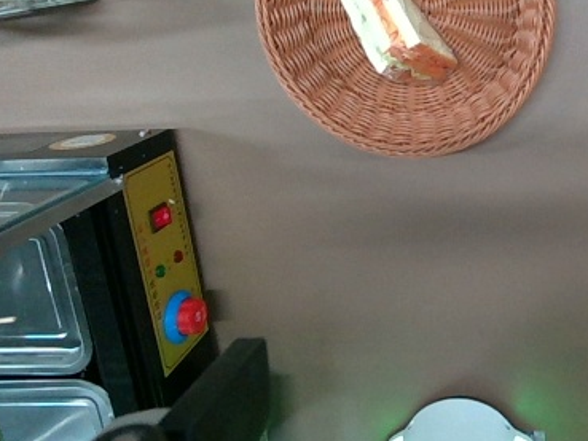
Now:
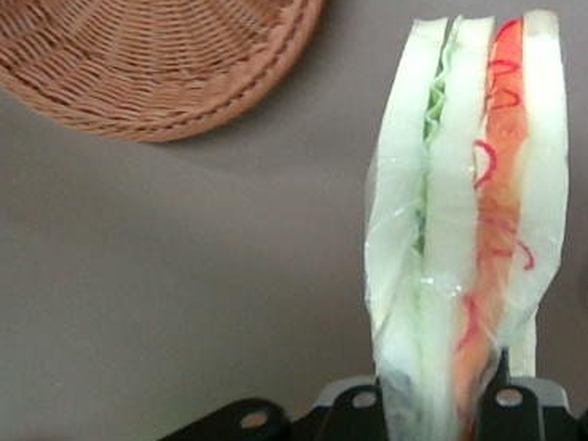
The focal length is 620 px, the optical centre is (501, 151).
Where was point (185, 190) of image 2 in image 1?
[489, 173]
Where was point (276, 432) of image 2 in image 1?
on the gripper
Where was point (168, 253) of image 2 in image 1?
[493, 222]
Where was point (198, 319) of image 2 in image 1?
[529, 258]
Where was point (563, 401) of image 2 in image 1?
on the gripper
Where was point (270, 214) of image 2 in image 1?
[553, 164]
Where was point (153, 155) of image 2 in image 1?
[459, 159]
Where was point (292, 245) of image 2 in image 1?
[576, 180]
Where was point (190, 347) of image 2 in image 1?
[531, 280]
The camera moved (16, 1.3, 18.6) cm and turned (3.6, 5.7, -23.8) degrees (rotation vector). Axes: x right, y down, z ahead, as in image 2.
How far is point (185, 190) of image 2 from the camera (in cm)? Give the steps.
In image 1: (489, 173)
Lens distortion: small
Corrected for the turn = (489, 173) rotated by (-3.6, -5.7, 23.8) degrees = (413, 192)
Disparity in x = 413 - 185 = 228 px
Pixels from centre = 413 - 501 = -88 px
Depth = (focal length · move right - pixels from centre · move ahead) / disparity = (620 · 16 - (-88) · 18.6) / 228 = (9920 - (-1636.8)) / 228 = 11556.8 / 228 = 50.7 cm
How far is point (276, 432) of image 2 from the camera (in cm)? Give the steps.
In image 1: it moves with the camera, so can't triangulate
Depth ≈ 10.8 cm
